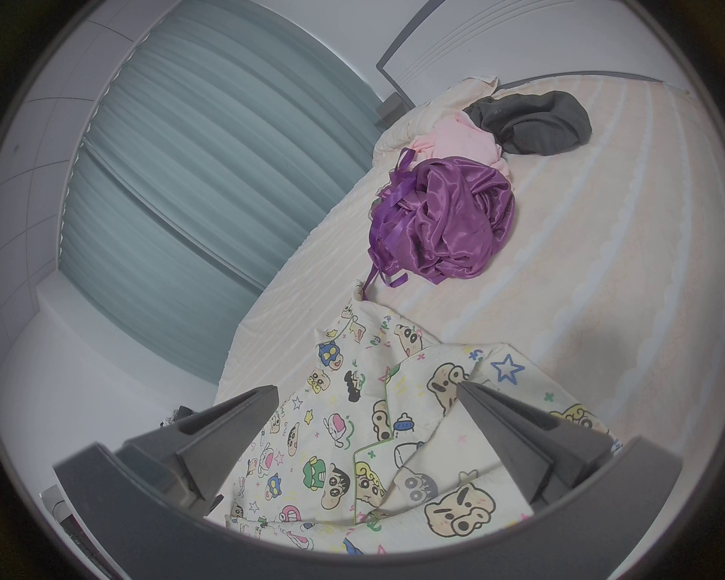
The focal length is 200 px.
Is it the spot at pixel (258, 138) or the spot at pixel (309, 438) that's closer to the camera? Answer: The spot at pixel (309, 438).
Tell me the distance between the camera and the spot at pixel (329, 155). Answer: 1193 mm.
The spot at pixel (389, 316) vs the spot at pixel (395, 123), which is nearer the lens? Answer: The spot at pixel (389, 316).
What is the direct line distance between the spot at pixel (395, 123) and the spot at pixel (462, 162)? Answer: 1047 mm.
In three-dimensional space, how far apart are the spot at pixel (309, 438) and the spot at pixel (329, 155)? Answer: 1511 mm.
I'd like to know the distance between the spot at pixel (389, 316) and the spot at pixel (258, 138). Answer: 1489 mm.
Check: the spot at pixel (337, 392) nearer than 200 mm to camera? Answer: No.
